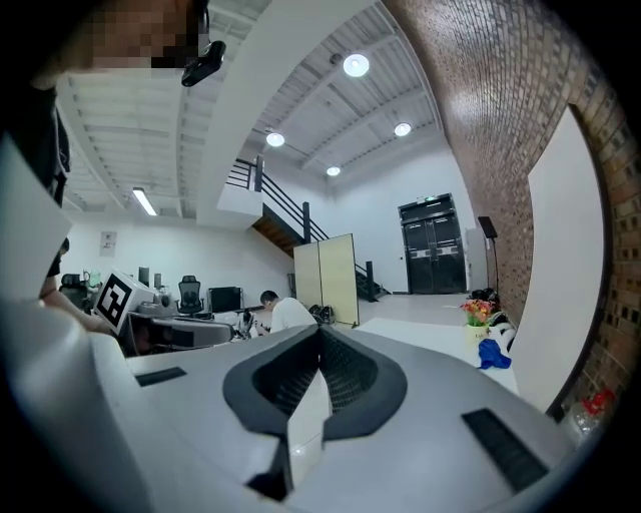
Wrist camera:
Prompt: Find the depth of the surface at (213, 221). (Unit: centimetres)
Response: About 340.4 cm

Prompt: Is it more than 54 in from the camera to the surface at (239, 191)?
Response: Yes

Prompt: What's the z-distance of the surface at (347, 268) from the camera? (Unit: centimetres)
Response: About 296.4 cm

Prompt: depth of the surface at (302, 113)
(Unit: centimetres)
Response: About 379.6 cm

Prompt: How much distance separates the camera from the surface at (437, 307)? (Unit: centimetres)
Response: About 319.8 cm

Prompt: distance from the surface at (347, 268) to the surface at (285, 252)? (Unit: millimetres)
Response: About 3053 mm

